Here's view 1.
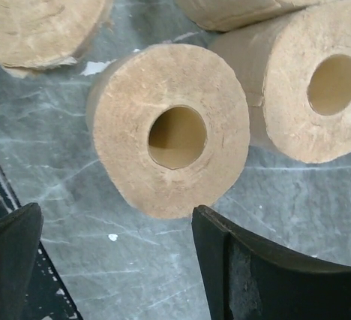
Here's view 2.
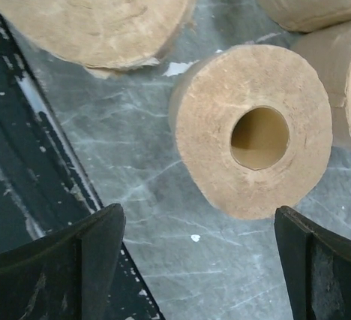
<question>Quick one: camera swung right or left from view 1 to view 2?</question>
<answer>left</answer>
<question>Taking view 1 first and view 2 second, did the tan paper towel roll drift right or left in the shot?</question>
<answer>right</answer>
